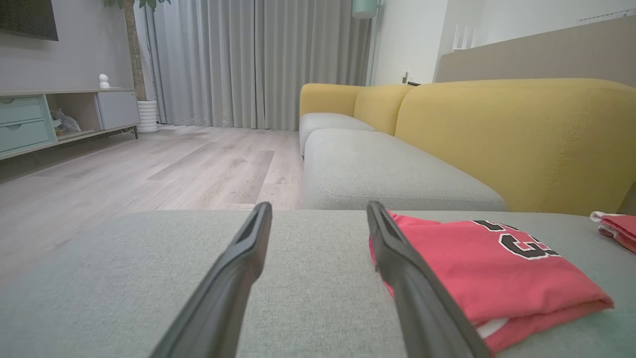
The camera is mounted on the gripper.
Is the yellow backrest @ [521, 139] more distant from the camera than 400 millimeters? yes
Depth-wise, the spot at [479, 65] or the spot at [442, 23]: which comes first? the spot at [479, 65]
Work out how far the yellow backrest @ [521, 139] is from the spot at [479, 65]. 832 millimeters
If I drew a straight line from the spot at [82, 154] to the spot at [104, 258], how long would it be? 2305 millimeters
Which one is closer to the lens, the spot at [82, 154] or the spot at [104, 258], in this image? the spot at [104, 258]
